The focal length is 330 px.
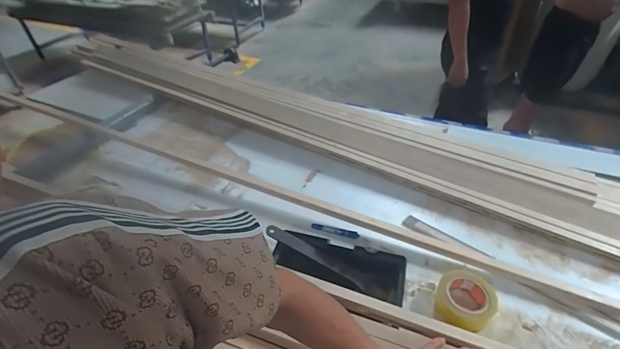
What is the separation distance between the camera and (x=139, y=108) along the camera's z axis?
1.42 metres

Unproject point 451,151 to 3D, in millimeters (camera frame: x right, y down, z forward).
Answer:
(467, -75, 1078)

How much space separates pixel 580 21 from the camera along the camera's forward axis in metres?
1.80

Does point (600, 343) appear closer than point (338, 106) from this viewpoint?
Yes

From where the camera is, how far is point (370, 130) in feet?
3.88

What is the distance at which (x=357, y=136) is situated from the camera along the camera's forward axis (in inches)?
46.19

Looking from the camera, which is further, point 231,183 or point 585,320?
point 231,183

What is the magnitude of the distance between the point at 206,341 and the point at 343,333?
0.742 ft

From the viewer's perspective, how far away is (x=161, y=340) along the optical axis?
21.0 centimetres

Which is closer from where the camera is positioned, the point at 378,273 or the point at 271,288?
the point at 271,288

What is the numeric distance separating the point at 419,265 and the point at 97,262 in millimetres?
811

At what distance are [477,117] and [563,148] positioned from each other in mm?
677

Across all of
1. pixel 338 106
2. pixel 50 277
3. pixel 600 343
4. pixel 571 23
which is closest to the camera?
pixel 50 277

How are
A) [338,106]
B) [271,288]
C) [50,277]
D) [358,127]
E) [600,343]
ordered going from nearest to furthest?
[50,277] → [271,288] → [600,343] → [358,127] → [338,106]

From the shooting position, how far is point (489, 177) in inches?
39.21

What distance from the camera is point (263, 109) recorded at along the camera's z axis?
1326 millimetres

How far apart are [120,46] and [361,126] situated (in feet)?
4.62

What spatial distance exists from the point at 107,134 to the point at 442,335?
126.7 centimetres

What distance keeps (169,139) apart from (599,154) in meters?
1.58

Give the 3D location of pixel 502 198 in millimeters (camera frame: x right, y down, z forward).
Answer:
(558, 69, 946)

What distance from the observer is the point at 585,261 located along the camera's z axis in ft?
2.68

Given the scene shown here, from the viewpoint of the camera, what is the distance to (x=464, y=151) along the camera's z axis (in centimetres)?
107.9

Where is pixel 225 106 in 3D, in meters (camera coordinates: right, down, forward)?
(-0.361, -0.292, 1.397)
